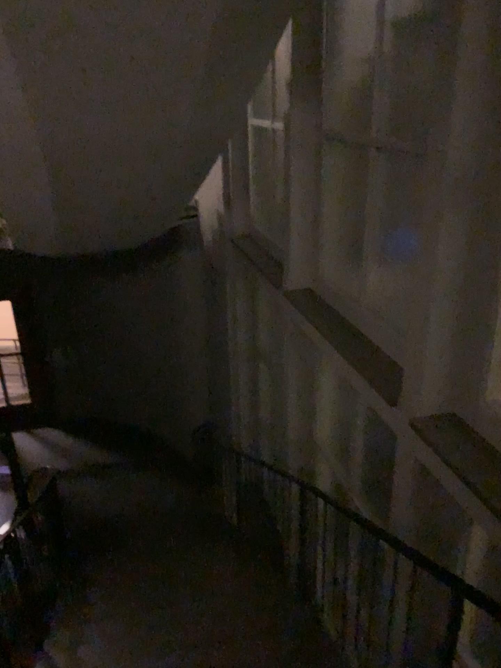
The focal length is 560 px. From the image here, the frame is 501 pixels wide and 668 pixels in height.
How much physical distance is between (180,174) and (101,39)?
5.71ft

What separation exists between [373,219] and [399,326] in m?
0.62

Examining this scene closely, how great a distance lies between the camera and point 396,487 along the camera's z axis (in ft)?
7.99

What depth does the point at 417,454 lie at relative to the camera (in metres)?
2.28

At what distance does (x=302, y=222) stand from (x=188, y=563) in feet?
9.23

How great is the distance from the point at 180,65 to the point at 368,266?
134 cm

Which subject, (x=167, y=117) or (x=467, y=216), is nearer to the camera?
(x=467, y=216)

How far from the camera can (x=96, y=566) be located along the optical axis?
14.9 feet

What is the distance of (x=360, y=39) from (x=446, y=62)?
1.33 meters

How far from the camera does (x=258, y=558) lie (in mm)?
4379

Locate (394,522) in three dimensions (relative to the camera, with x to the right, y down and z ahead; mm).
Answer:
(647, 873, 2488)

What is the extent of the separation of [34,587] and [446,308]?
300cm

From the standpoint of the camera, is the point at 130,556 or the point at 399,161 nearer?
the point at 399,161

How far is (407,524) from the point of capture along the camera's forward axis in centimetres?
248

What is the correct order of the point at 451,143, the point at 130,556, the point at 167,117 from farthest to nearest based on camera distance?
the point at 130,556 → the point at 167,117 → the point at 451,143

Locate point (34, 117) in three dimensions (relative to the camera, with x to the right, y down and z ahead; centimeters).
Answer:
(-104, -101, 268)

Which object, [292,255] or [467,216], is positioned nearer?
[467,216]

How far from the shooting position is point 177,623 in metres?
3.37

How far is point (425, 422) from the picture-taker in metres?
2.26

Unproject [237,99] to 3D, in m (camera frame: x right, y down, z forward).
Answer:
(-0.07, -1.24, 3.03)

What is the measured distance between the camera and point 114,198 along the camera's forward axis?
404cm

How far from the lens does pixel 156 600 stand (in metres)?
3.76

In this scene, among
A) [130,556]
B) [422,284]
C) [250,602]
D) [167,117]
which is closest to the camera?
[422,284]
